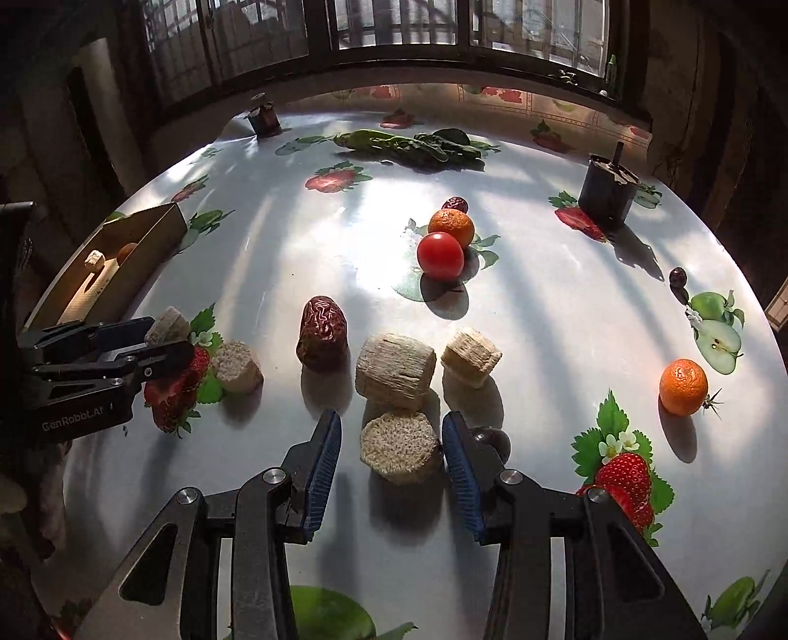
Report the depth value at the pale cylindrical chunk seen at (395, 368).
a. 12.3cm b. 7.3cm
a
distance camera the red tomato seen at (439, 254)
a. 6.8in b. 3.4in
a
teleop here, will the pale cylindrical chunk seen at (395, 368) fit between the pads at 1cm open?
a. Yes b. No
b
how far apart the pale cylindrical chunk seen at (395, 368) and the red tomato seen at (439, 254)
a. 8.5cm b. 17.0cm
a
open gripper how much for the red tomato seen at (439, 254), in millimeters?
29mm
